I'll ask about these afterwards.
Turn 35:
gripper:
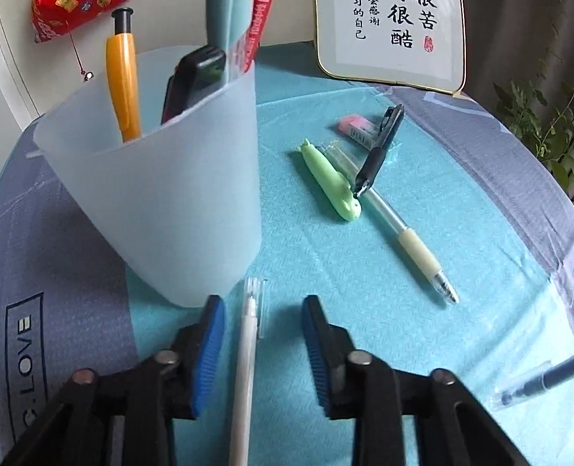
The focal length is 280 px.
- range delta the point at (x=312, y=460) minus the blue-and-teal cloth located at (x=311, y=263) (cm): -5.5
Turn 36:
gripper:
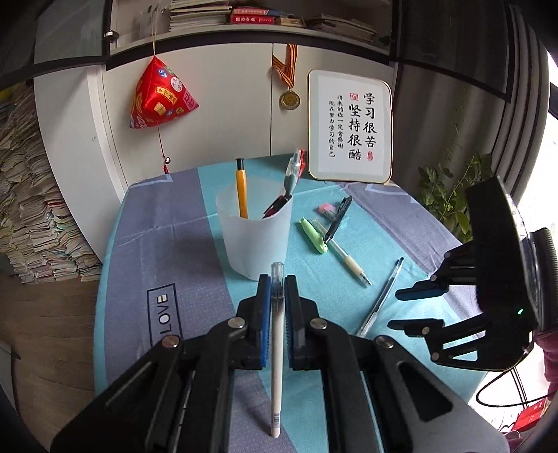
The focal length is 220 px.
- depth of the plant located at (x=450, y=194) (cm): 51.7
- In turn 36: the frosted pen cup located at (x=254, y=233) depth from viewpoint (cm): 18.9
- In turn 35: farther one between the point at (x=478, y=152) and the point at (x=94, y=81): point at (x=478, y=152)
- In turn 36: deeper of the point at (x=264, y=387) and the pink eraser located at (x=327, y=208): pink eraser located at (x=327, y=208)
